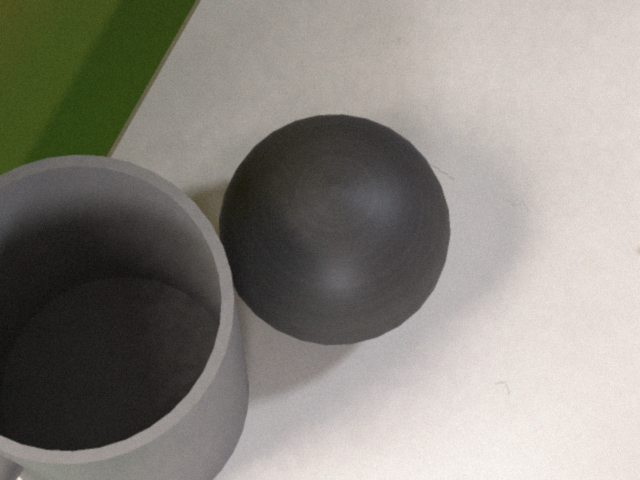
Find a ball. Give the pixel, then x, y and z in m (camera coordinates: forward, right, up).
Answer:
[334,229], at (0.414, 0.004, 0.003)

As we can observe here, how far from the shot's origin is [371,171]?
420 mm

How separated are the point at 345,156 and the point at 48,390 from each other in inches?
4.67

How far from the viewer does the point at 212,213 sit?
0.484 meters

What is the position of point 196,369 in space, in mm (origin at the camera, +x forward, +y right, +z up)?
(465, -37, -39)

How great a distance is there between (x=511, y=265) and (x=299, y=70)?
0.093 meters

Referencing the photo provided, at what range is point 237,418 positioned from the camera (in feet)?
1.439

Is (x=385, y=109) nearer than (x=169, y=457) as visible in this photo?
No

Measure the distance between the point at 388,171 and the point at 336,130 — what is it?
20 millimetres

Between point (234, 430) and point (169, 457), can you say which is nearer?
point (169, 457)

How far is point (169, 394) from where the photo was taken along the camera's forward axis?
1.517 ft

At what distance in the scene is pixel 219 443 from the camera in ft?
1.403

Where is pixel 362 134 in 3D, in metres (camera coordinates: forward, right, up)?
(0.429, 0.012, 0.029)

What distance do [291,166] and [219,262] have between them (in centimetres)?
5.6

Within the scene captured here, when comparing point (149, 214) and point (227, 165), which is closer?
point (149, 214)

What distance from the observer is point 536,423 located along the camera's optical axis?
1.524ft

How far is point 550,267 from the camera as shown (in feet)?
1.573

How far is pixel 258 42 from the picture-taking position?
50.2cm
